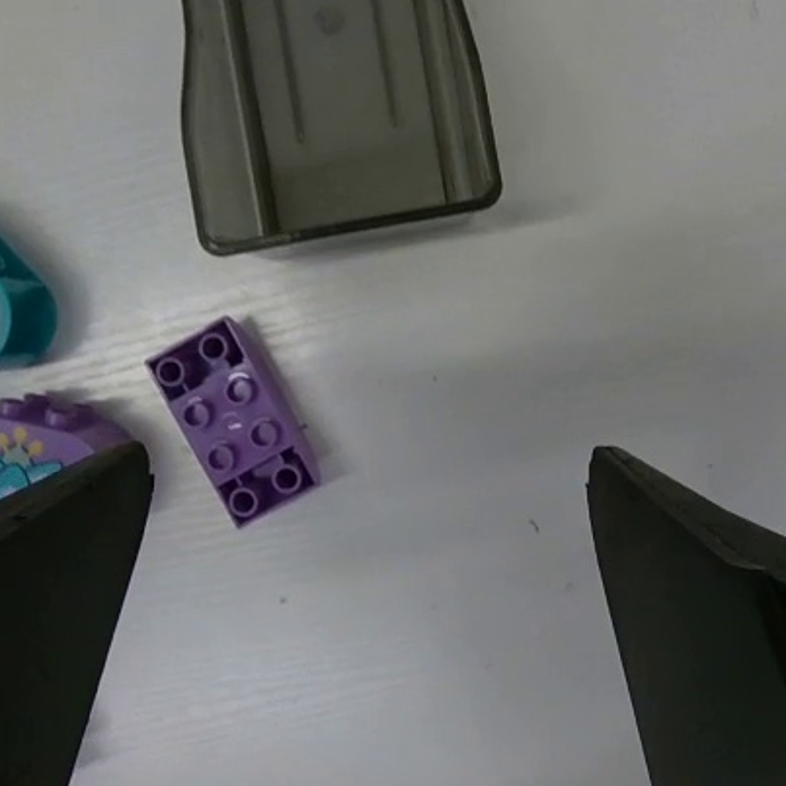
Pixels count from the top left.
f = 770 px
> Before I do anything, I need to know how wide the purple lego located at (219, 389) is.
0.033 metres.
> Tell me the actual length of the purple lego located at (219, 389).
0.062 metres.
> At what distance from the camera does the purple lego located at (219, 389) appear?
0.247 metres.
